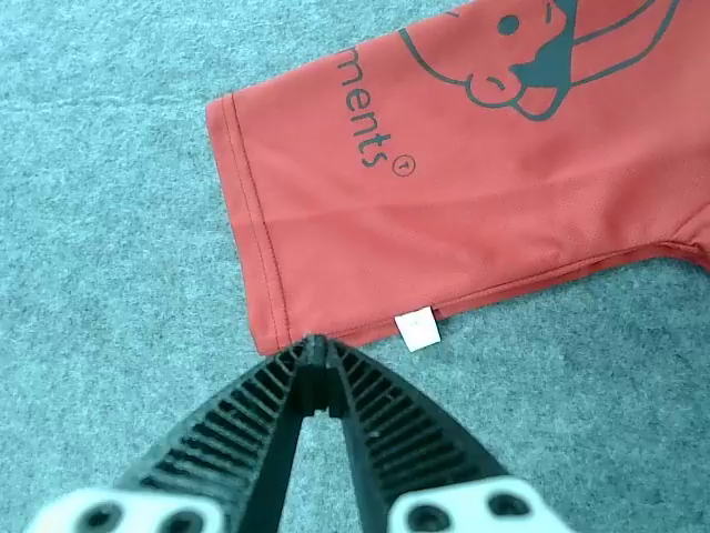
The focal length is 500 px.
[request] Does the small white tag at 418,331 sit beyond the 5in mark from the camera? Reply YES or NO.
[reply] YES
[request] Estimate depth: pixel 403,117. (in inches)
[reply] The depth is 10.1in.
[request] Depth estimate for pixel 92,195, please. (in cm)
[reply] It's roughly 30.0cm from the lens.
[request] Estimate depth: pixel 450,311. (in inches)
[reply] Around 9.2in.
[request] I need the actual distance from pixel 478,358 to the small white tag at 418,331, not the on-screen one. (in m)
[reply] The distance is about 0.029m.
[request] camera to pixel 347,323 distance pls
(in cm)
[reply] Its depth is about 24.4cm.
